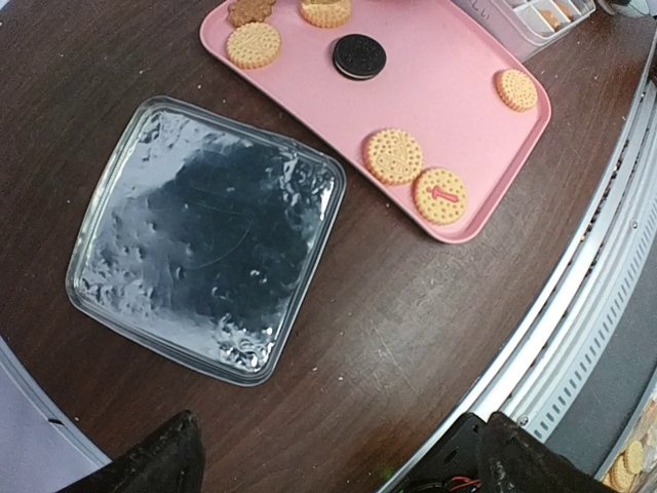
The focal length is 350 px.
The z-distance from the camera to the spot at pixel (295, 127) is 26.4 cm.
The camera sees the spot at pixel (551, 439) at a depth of 29.0 cm.
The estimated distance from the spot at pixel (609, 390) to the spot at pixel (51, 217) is 61.1 cm.
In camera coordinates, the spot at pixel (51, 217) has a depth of 22.8 cm.
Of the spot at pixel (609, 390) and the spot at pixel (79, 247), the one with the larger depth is the spot at pixel (609, 390).
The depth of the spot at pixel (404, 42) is 28.1 cm.
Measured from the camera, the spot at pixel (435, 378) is 27.4 cm away.
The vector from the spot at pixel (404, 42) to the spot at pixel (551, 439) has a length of 43.3 cm.
